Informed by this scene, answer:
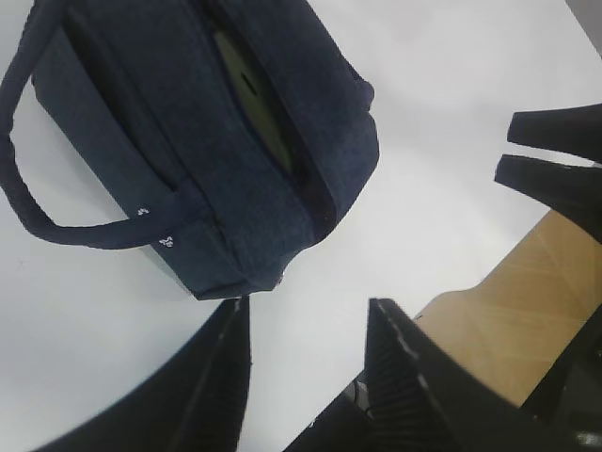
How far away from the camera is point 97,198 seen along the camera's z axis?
1.286ft

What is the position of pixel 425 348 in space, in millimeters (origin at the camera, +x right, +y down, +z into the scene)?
(24, 27, 91)

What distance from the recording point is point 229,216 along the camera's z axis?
273 mm

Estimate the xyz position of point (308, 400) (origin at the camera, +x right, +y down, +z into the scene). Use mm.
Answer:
(7, 177, 432)

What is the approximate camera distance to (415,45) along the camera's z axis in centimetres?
52.7

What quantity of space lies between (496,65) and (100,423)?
0.600m

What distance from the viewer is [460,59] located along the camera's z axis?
547 millimetres

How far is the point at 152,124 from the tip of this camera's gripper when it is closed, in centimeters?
18.9

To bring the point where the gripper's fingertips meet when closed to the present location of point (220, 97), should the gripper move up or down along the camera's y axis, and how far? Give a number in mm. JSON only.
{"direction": "up", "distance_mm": 96}

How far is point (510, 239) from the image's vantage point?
53.4 centimetres

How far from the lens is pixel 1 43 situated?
1.241 feet

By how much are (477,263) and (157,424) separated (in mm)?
498

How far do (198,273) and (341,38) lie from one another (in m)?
0.305

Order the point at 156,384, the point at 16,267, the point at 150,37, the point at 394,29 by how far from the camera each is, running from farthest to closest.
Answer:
1. the point at 394,29
2. the point at 16,267
3. the point at 150,37
4. the point at 156,384

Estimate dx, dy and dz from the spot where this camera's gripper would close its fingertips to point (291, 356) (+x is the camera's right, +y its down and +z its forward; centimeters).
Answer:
(-1.2, 10.0, 31.2)

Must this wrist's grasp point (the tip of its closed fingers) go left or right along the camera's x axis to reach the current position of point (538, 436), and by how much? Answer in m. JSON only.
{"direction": "right", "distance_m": 0.029}

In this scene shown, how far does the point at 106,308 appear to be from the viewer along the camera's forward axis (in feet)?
1.261

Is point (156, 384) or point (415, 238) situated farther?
point (415, 238)

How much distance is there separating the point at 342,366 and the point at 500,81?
38.5 cm

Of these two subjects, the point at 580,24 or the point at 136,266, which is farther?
the point at 580,24

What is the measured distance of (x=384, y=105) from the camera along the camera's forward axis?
50.2 cm

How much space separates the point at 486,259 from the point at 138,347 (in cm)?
37.2

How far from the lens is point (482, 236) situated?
0.522 meters

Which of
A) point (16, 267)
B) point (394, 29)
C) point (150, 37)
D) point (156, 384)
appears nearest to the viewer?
point (156, 384)

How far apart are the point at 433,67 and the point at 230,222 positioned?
36.4 centimetres

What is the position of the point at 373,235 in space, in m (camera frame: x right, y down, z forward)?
(0.075, 0.026, 0.477)

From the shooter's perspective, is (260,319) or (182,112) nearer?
(182,112)
